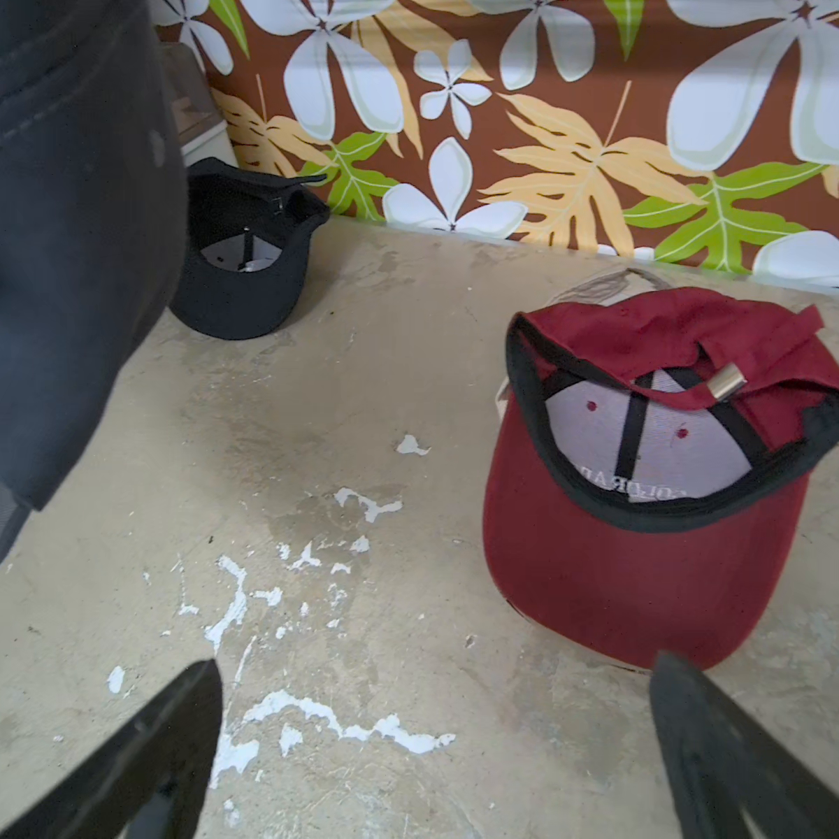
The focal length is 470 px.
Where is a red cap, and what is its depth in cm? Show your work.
Position in the image: (636, 582)
Edges: (629, 663), (704, 289)
Apparent size = sqrt((704 - 629)**2 + (663 - 289)**2) = 381 px
True size ~ 23.8 cm
Distance from the camera = focal length * true size / apparent size = 470 * 23.8 / 381 = 29.4 cm
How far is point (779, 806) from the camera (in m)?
0.062
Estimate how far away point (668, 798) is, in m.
0.263
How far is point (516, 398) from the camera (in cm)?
31.0
